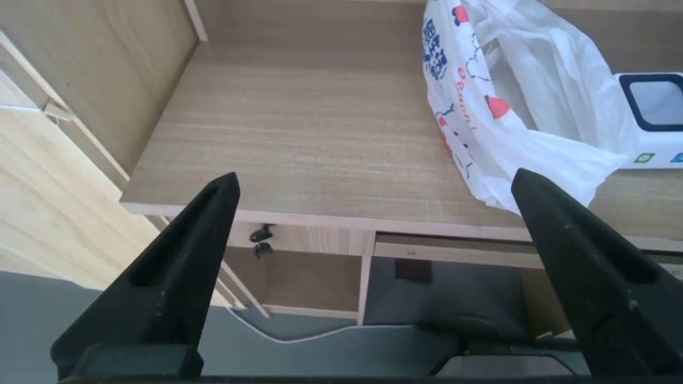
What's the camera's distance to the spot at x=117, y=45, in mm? 419mm
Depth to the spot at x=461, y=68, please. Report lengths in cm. 37.7cm
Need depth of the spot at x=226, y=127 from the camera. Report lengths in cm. 47.2cm
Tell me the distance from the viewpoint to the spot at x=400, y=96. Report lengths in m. 0.507m
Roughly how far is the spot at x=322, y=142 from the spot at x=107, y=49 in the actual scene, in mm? 273mm
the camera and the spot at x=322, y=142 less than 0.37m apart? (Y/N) N
